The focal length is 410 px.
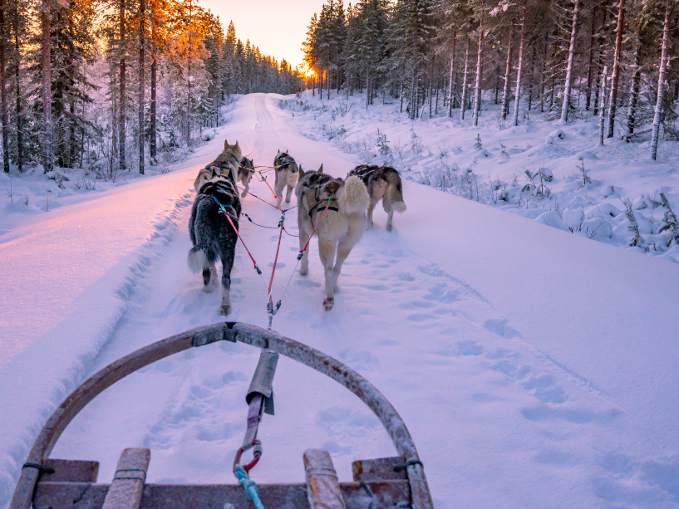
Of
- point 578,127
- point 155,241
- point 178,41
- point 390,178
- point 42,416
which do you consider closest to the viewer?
point 42,416

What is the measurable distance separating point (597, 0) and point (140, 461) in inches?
1249

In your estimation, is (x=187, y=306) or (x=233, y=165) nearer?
(x=187, y=306)

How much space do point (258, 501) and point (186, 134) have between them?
118 ft

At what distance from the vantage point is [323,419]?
2893mm

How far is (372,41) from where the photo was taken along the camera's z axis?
4990 centimetres

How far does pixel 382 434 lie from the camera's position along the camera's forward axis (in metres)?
2.75

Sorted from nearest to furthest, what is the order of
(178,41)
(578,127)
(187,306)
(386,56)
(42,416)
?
(42,416) < (187,306) < (178,41) < (578,127) < (386,56)

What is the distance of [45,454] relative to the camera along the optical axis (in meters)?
1.29

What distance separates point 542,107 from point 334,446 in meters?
37.3

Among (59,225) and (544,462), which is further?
(59,225)

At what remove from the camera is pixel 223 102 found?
70745mm

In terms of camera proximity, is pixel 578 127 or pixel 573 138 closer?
pixel 573 138

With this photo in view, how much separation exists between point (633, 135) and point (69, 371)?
2201 cm

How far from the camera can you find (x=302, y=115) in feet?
174

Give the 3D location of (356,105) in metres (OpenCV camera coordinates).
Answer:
(1.94, -19.25, 52.53)

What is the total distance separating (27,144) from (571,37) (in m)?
28.4

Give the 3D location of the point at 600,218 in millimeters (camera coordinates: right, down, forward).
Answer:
(4802, -666, 7971)

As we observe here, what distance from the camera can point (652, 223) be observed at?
7.76 metres

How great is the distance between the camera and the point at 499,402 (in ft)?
10.3

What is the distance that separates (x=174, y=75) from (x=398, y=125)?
15.8 metres

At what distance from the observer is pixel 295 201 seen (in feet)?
36.2

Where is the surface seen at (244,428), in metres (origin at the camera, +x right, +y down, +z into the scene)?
(-0.65, 1.18, 2.70)
